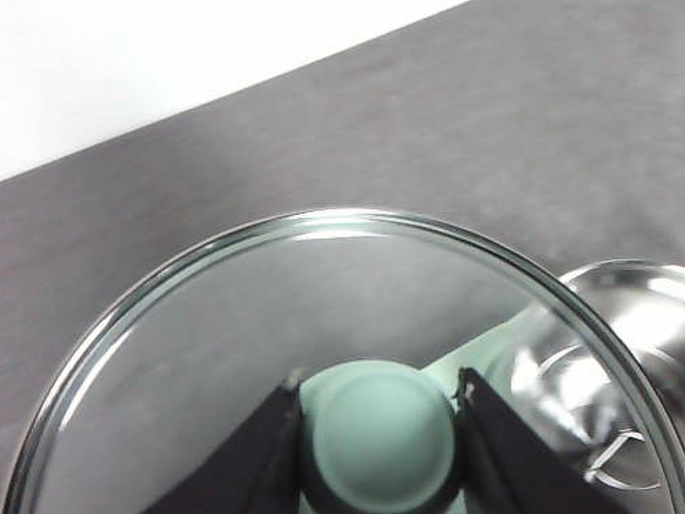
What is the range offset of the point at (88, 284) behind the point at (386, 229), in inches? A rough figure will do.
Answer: Approx. 12 in
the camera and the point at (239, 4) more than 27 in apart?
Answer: No
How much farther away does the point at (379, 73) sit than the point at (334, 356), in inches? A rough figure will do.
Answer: Approx. 16 in
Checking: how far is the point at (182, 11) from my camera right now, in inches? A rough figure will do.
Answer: Approx. 18 in
